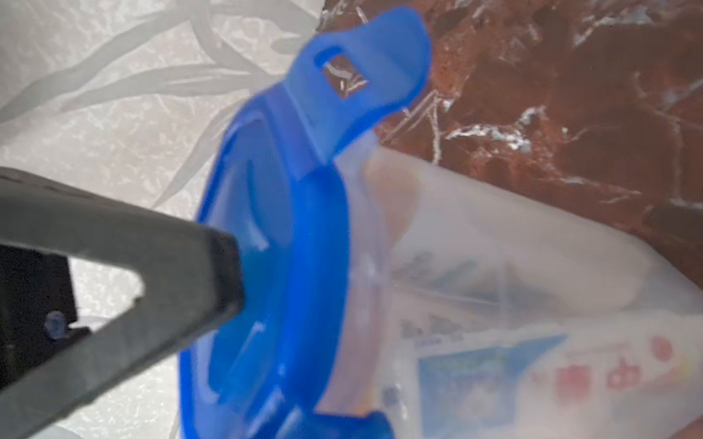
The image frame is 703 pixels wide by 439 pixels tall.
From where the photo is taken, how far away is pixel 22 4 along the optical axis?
1.277 ft

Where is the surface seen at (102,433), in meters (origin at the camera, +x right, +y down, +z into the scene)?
(-0.373, 0.299, 0.614)

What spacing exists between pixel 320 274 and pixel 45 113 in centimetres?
49.3

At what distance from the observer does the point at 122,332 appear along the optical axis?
0.077 meters

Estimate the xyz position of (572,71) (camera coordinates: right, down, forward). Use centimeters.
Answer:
(9.2, -5.9, 21.4)

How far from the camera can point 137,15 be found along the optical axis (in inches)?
17.25

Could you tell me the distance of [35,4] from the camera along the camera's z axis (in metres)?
0.394

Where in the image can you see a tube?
(566, 372)

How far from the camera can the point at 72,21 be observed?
16.26 inches

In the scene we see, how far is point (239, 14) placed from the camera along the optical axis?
483 millimetres

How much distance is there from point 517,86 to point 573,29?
31mm

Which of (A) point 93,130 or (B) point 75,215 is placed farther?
(A) point 93,130

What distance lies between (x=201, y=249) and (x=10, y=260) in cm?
5.8

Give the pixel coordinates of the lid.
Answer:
(270, 249)

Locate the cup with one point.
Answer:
(511, 345)

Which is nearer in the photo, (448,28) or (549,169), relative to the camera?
(549,169)

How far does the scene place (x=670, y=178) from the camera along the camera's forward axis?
176 mm

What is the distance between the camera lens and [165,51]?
46.3 cm

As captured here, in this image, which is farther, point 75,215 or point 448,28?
point 448,28
